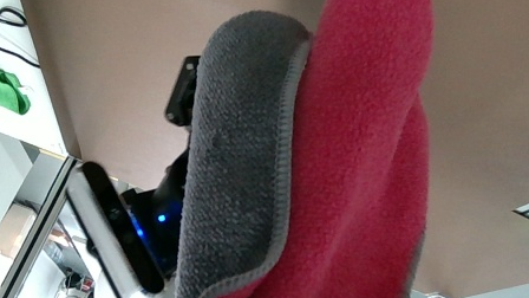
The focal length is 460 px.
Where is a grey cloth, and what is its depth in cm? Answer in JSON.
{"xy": [234, 224], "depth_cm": 13.8}
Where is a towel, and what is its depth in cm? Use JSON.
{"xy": [302, 224], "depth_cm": 14.4}
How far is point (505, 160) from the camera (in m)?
0.703
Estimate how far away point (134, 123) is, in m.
0.978
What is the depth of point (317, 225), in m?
0.144
